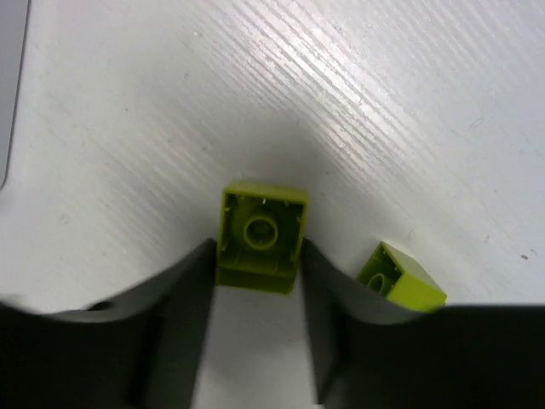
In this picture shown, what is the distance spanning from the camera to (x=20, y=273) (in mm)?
161

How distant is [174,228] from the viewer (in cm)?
15.1

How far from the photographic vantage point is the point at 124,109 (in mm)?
138

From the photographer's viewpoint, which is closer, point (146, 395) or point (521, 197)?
point (146, 395)

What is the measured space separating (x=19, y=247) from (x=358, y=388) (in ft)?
0.55

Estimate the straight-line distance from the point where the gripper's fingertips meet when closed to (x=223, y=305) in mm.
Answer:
36

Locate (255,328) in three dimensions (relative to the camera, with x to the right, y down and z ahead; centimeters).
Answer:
(-0.8, 5.8, 16.3)

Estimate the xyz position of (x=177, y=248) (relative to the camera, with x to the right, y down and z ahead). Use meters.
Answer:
(-0.044, 0.018, 0.154)

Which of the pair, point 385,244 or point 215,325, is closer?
point 385,244

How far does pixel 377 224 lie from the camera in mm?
146

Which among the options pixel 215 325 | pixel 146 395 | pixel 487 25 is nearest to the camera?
pixel 146 395

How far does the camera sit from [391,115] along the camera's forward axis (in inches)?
5.27

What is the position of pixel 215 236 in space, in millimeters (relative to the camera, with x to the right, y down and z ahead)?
(-26, 12, 151)

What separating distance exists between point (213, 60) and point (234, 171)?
4.5 cm

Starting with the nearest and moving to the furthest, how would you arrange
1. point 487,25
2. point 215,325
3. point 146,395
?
1. point 146,395
2. point 487,25
3. point 215,325

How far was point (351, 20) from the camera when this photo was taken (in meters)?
0.13

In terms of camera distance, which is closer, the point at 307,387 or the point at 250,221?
the point at 250,221

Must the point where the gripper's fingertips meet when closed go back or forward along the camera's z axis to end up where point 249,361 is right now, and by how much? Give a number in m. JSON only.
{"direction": "forward", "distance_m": 0.019}

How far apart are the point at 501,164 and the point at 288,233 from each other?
93 millimetres

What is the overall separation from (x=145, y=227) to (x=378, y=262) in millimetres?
105

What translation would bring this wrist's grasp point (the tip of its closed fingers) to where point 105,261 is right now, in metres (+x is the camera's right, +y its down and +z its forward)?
(-0.073, 0.008, 0.008)

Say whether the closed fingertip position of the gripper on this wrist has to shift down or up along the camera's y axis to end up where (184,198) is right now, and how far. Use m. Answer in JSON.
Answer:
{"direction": "up", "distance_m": 0.021}

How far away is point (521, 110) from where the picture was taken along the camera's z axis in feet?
0.43

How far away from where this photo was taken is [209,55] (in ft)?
0.43

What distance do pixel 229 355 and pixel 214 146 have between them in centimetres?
10.4

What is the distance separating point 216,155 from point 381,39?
0.08 metres

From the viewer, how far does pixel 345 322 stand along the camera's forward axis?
0.222ft
